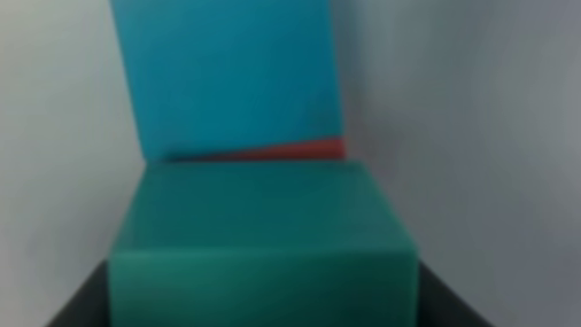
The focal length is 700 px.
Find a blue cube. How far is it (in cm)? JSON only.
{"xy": [223, 41], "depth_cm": 14.4}
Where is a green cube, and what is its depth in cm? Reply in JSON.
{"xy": [262, 282], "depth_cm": 11.4}
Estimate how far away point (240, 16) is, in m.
0.142
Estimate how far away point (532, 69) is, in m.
0.175
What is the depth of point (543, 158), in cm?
18.2
